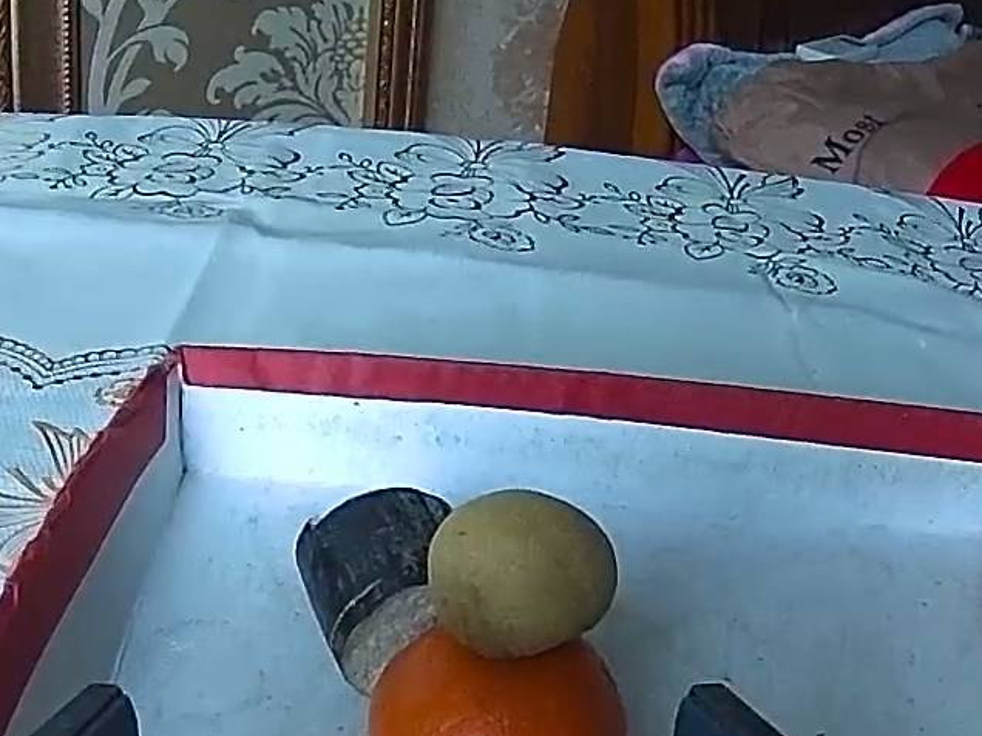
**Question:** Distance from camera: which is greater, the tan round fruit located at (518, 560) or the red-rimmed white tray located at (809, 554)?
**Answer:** The red-rimmed white tray

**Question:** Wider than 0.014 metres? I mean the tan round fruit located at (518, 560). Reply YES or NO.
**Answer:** YES

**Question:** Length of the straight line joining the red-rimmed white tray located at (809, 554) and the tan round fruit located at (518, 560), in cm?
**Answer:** 12.7 centimetres

